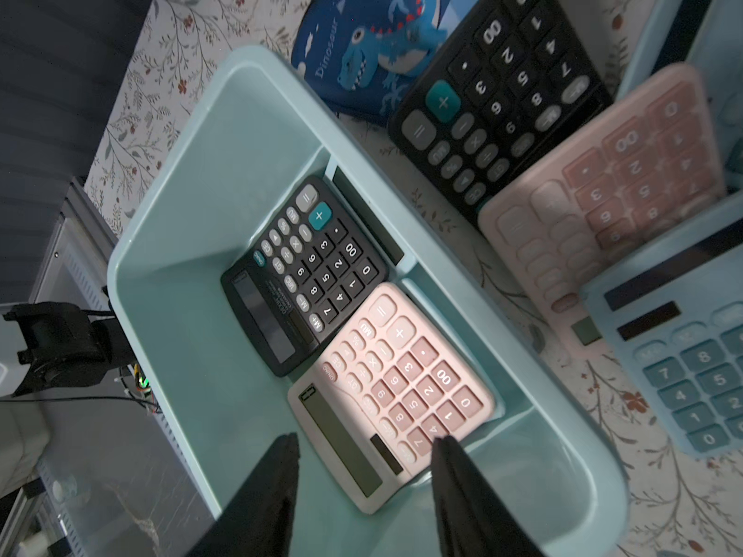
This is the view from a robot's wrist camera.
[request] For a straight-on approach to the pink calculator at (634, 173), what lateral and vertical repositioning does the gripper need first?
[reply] right 144 mm / up 57 mm
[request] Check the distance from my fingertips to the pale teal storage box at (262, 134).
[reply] 215 mm
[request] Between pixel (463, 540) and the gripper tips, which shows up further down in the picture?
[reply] pixel (463, 540)
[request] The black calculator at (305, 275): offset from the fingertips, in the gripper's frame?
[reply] left 60 mm / down 44 mm / forward 195 mm
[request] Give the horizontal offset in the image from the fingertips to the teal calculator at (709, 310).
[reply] right 200 mm
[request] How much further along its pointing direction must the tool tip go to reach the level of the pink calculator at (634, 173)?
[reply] 115 mm
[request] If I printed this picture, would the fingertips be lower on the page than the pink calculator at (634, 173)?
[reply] yes
